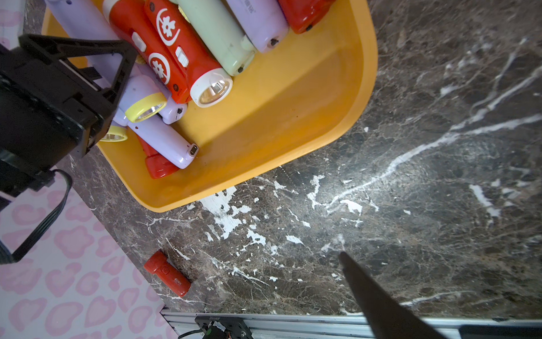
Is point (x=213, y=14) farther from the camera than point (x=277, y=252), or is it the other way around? point (x=277, y=252)
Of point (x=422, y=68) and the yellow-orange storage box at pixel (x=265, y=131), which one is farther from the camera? the yellow-orange storage box at pixel (x=265, y=131)
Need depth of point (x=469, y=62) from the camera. ~15.3 centimetres
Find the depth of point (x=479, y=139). ~16.3 centimetres
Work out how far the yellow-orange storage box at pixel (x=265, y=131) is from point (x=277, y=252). ~16.7 centimetres
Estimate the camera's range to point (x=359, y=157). ~21.1 centimetres
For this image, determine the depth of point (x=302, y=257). ~26.9 centimetres
